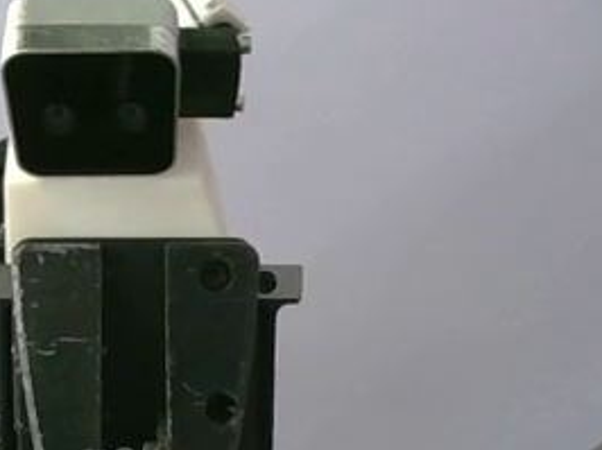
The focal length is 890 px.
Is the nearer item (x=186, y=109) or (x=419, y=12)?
(x=186, y=109)

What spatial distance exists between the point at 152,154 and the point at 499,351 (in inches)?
26.85

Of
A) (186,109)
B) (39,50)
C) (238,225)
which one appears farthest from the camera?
(238,225)

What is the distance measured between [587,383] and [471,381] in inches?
4.64

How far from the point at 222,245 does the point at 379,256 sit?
2.027ft

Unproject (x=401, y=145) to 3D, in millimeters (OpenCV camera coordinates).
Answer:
(86, -67, 827)

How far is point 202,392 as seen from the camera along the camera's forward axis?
0.644 ft

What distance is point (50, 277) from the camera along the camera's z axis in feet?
0.658

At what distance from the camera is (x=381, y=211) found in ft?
2.697

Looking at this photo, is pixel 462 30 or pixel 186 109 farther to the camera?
pixel 462 30

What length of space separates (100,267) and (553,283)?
0.725 metres

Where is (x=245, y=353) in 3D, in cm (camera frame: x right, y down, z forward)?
(-1.3, 2.9, 20.2)

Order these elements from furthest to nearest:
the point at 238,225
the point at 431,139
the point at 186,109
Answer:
the point at 431,139 > the point at 238,225 > the point at 186,109

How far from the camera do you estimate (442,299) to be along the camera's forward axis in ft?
2.756

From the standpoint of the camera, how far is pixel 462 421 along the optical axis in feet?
2.777

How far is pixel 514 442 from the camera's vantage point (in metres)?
0.862

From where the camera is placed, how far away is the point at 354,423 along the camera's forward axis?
816 mm

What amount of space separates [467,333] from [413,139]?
0.185 metres

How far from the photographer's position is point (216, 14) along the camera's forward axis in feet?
0.757

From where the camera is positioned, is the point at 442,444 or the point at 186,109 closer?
the point at 186,109

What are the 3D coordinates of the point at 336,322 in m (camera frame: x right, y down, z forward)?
(0.031, 0.088, 0.810)

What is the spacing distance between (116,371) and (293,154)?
598 millimetres

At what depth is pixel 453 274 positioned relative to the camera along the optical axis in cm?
84.3
